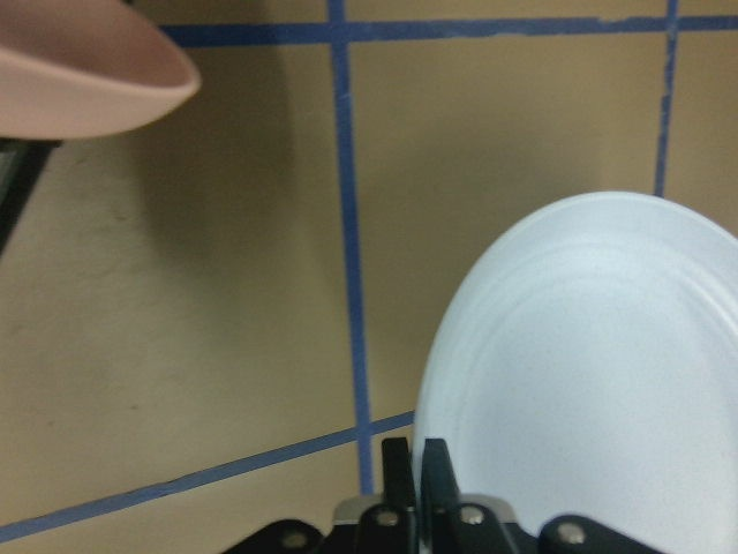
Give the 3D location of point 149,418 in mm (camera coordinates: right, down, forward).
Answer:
(-123, 77, 296)

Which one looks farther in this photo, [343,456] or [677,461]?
[343,456]

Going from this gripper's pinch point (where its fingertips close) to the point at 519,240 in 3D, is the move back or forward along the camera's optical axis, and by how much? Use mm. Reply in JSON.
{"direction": "forward", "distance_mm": 19}

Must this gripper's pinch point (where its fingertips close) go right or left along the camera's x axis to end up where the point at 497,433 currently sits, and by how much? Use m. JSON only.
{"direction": "right", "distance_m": 0.033}

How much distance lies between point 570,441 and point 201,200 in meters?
0.21

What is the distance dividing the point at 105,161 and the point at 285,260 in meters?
0.10

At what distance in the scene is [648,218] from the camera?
200mm

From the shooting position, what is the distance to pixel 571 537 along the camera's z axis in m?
0.10

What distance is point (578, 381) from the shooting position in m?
0.20

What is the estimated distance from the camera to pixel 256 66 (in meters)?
0.27

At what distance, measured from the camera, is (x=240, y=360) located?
308 mm

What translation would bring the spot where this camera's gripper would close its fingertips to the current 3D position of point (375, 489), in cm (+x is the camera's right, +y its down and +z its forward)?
(-1.0, 8.6, 20.4)

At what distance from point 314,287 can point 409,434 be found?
0.419 ft

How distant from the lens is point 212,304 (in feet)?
0.97

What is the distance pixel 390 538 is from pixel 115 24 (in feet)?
0.69

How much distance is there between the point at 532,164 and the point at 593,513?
8.63 inches

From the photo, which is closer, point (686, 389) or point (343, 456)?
point (686, 389)

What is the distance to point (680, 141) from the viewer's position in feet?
1.29

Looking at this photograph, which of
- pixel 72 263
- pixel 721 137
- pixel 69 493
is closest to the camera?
pixel 72 263

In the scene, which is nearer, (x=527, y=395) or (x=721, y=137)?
(x=527, y=395)

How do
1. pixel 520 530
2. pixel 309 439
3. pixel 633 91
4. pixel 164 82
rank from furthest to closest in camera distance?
pixel 633 91
pixel 309 439
pixel 164 82
pixel 520 530

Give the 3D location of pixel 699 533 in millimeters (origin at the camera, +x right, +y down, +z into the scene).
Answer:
(137, 106, 222)

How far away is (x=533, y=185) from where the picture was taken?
1.161 feet

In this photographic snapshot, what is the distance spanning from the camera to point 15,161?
230 millimetres

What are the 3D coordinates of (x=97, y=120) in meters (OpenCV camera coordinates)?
(-0.063, -0.037, 0.123)

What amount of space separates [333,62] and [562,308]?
0.18 metres

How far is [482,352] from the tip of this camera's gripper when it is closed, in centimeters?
5.1
